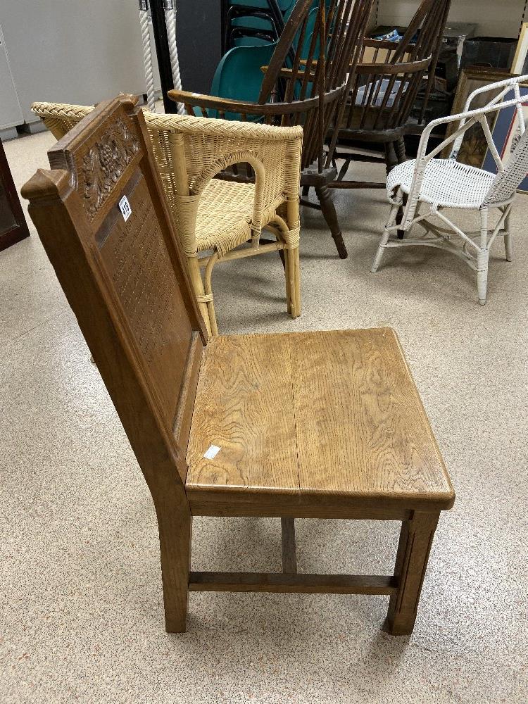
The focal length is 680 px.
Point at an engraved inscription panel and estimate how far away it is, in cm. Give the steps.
Location: (148, 291)
Edge pixels: (132, 179), (172, 422)
Span in the image = √((172 − 132)² + (422 − 179)²) = 246 px
Actual span ≈ 36.5 cm
Depth = focal length × actual span / span in the image = 680 × 36.5 / 246 = 100.9 cm
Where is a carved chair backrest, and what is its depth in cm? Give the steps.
Location: (126, 280)
Edge pixels: (86, 117), (182, 500)
Span in the image = √((182 − 86)² + (500 − 117)²) = 395 px
Actual span ≈ 53.3 cm
Depth = focal length × actual span / span in the image = 680 × 53.3 / 395 = 91.8 cm
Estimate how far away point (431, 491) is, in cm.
96.2
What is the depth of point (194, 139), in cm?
149.3
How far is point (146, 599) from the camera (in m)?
1.265
